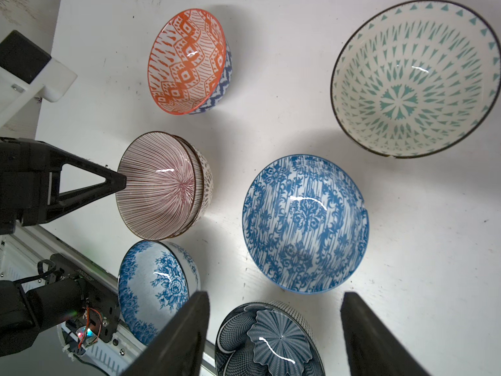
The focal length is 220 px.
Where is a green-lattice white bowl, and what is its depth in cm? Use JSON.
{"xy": [417, 74], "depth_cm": 21.3}
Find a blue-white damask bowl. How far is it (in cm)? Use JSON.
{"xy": [304, 211], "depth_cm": 24.6}
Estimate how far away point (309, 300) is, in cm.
25.0
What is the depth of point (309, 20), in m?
0.26
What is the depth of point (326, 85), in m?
0.25
